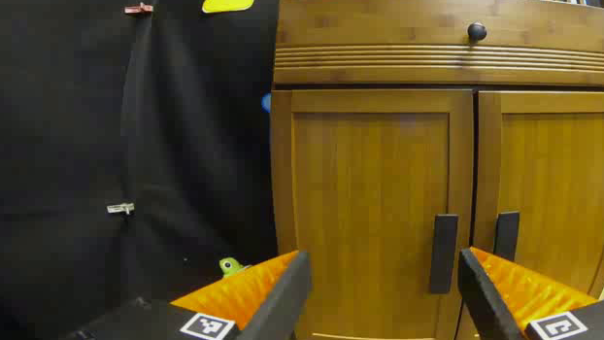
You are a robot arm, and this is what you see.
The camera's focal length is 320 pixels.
Judging by depth only, is point (x=194, y=109) nearer to the viewer than point (x=435, y=64)? True or false?
false
Tell me the distance between the camera and the wooden shoe cabinet near (x=453, y=66). Reply in plain English.
The wooden shoe cabinet near (x=453, y=66) has a depth from the camera of 13.6 inches.
Compute the norm of the vector from point (x=194, y=109) to the round dark knob near (x=476, y=32). Reply in plain English.
The 3D distance between point (x=194, y=109) and the round dark knob near (x=476, y=32) comes to 32.5 inches.
farther from camera: the round dark knob near (x=476, y=32) or point (x=252, y=54)? Reply in plain English.
Between point (x=252, y=54) and the round dark knob near (x=476, y=32), the one that lies farther from the camera is point (x=252, y=54).
Along the viewing direction, how far away is point (x=453, y=106)? Reply in plain English.
The estimated depth of point (x=453, y=106) from the camera is 14.2 inches.
how far apart the wooden shoe cabinet near (x=453, y=66) and point (x=445, y=43)
Reply in plain English.
Point (x=445, y=43) lies at a distance from the wooden shoe cabinet near (x=453, y=66) of about 1.5 inches.
How far apart are point (x=453, y=106) and point (x=207, y=80) in real space, point to point? Reply in plain English.
In the real scene, point (x=453, y=106) and point (x=207, y=80) are separated by 30.0 inches, point to point.
Would you say point (x=207, y=80) sits under 50 inches away from the camera? True or false?
true
